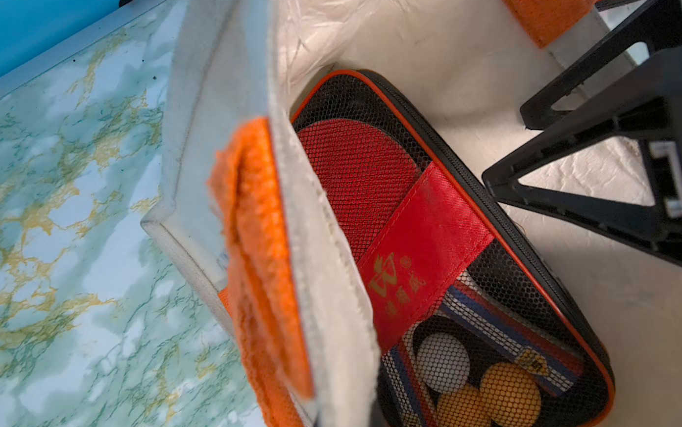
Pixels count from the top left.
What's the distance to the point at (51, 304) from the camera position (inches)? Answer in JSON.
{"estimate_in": 11.4}
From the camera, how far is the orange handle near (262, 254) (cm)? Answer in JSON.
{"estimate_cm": 6.7}
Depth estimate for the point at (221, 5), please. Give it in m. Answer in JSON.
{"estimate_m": 0.079}
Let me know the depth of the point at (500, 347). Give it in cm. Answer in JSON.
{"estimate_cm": 23.5}
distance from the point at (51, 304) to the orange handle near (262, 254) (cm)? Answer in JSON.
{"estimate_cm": 33.4}
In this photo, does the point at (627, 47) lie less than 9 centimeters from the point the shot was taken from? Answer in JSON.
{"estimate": false}
